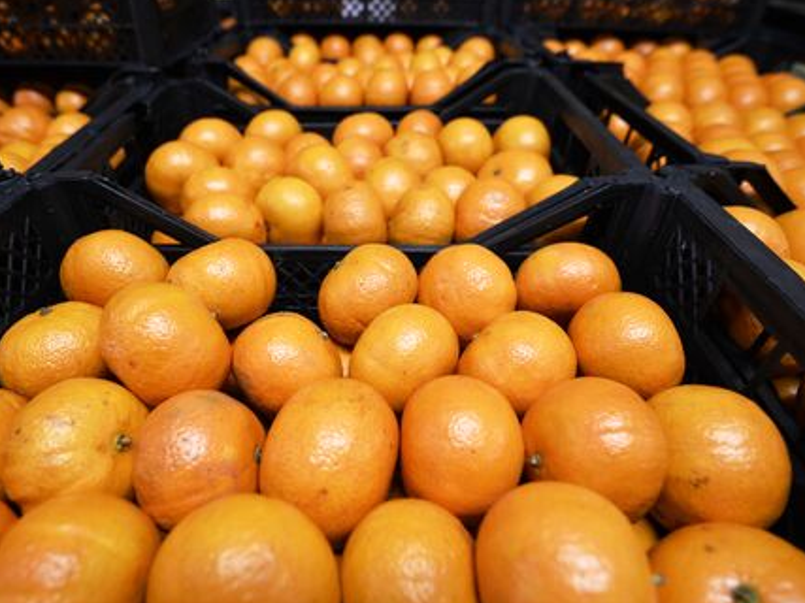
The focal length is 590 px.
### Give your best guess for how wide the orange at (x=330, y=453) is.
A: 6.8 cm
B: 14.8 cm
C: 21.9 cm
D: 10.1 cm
A

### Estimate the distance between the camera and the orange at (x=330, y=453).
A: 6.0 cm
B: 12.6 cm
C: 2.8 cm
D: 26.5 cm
D

